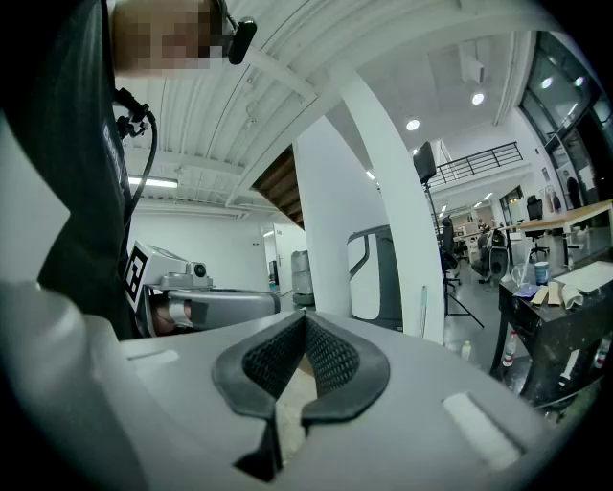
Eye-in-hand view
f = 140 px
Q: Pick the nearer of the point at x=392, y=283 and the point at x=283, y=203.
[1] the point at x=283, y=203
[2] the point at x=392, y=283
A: [2] the point at x=392, y=283
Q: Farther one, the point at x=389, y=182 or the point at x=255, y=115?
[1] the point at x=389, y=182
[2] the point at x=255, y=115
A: [2] the point at x=255, y=115
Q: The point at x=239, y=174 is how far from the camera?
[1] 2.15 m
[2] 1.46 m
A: [1] 2.15 m
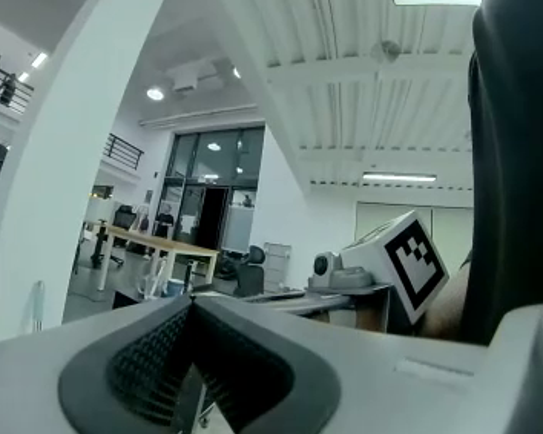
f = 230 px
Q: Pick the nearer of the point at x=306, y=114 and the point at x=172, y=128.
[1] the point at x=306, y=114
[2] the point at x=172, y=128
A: [1] the point at x=306, y=114
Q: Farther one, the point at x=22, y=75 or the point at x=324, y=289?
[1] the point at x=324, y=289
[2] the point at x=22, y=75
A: [2] the point at x=22, y=75
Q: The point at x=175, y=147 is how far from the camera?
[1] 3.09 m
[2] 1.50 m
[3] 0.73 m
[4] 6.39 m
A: [4] 6.39 m
